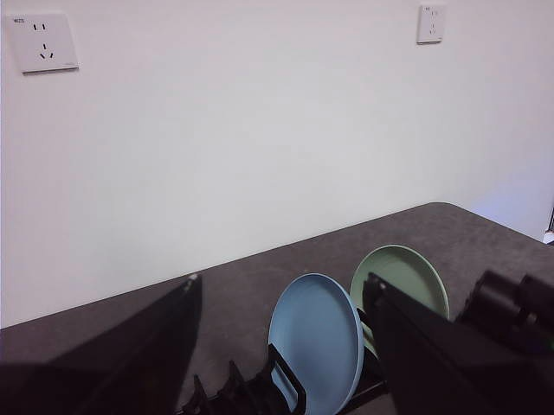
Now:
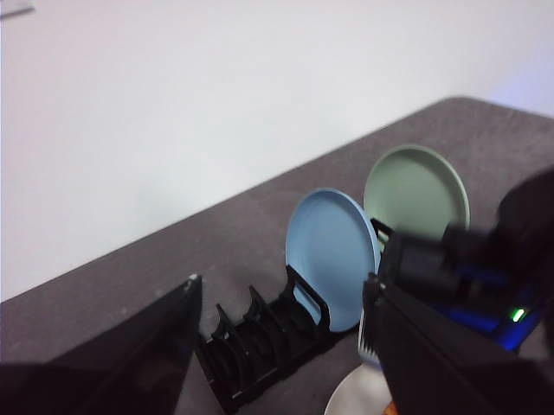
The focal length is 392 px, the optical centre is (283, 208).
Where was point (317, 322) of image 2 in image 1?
[292, 410]
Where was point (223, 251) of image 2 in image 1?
[205, 319]
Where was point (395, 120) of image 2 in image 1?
[384, 215]
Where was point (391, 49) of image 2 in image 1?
[388, 153]
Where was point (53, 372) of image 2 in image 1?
on the gripper
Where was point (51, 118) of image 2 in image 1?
[68, 168]
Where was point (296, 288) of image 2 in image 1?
[275, 370]
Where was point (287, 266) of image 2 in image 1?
[269, 345]
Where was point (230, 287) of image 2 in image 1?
[207, 358]
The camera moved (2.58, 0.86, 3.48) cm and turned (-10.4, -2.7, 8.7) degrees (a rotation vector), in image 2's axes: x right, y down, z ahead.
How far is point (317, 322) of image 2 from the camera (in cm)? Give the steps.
Same point in image 1: (292, 410)
Lens distortion: small
Corrected for the turn = (292, 410) rotated by (10.4, 2.7, -8.7) degrees = (332, 323)
Disparity in x = 332 - 317 = 15 px
Pixels from centre = 332 - 283 = 49 px
Depth = (focal length * move right - pixels from centre * move ahead) / disparity = (392 * 2.58 - 49 * 3.48) / 15 = (1011.36 - 170.52) / 15 = 840.84 / 15 = 56.1 cm
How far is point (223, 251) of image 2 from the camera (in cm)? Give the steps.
Same point in image 1: (205, 319)
Lens distortion: small
Corrected for the turn = (205, 319) rotated by (10.4, 2.7, -8.7) degrees = (238, 253)
Disparity in x = 238 - 223 = 15 px
Pixels from centre = 238 - 283 = -45 px
Depth = (focal length * move right - pixels from centre * move ahead) / disparity = (392 * 2.58 - (-45) * 3.48) / 15 = (1011.36 - (-156.6)) / 15 = 1167.96 / 15 = 77.9 cm
